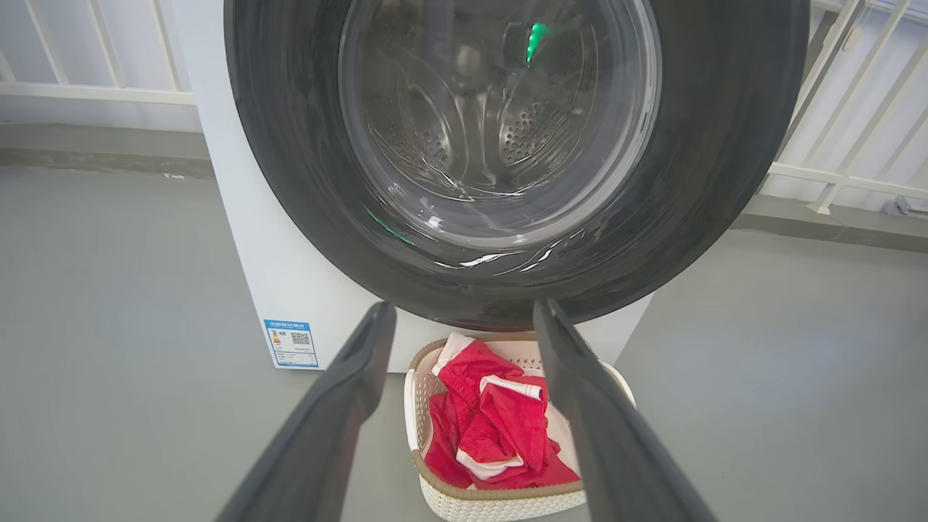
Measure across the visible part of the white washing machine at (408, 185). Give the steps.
Real size: about 58.6 cm
Edges: (219, 185), (757, 185)
Apparent size = 757 - 219 = 538 px
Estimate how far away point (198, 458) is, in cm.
45.5
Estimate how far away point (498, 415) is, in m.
0.475
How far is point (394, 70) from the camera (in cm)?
36.7
